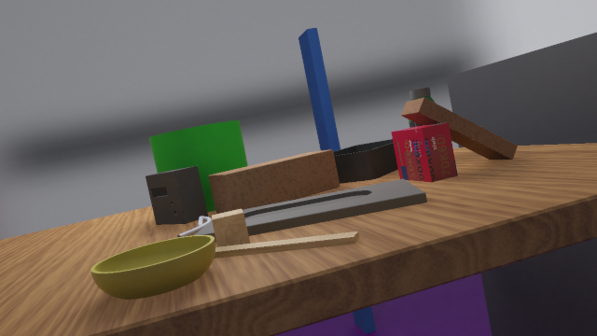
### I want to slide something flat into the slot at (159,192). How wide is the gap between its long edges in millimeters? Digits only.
12

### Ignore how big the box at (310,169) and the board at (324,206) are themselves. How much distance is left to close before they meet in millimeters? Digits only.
20

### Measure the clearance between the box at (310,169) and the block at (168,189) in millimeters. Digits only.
13

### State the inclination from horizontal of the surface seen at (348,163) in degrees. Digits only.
90

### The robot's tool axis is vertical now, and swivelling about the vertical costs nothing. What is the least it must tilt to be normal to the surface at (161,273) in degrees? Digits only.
78

